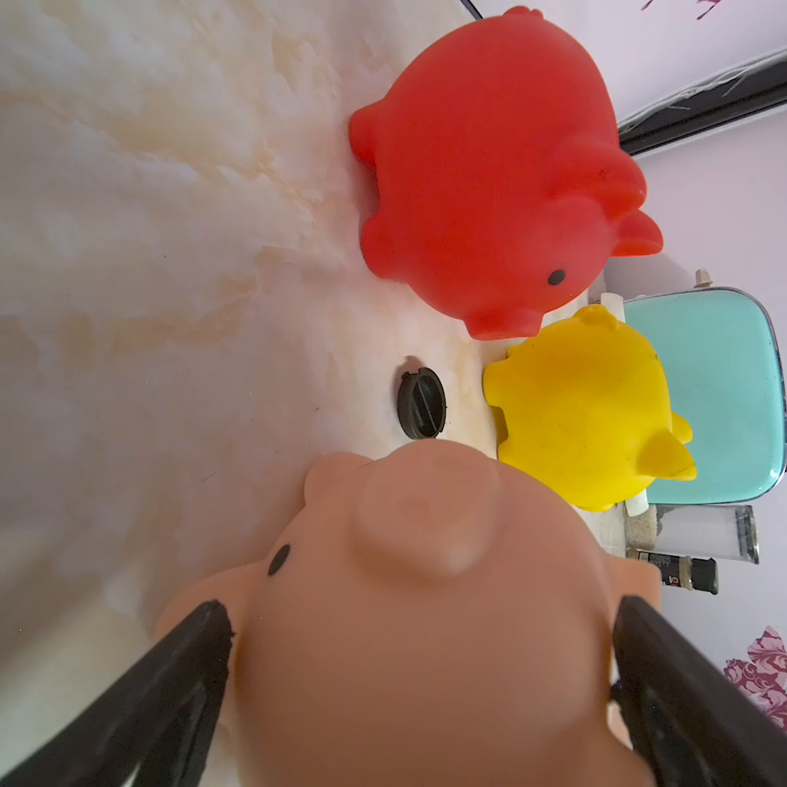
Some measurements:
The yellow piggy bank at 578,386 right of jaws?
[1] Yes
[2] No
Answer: [1] Yes
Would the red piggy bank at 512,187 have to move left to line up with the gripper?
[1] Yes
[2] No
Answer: [1] Yes
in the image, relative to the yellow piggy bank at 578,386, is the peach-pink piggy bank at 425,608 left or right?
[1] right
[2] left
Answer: [2] left
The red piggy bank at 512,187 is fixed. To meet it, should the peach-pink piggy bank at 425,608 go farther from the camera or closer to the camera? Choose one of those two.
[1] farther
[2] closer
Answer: [1] farther
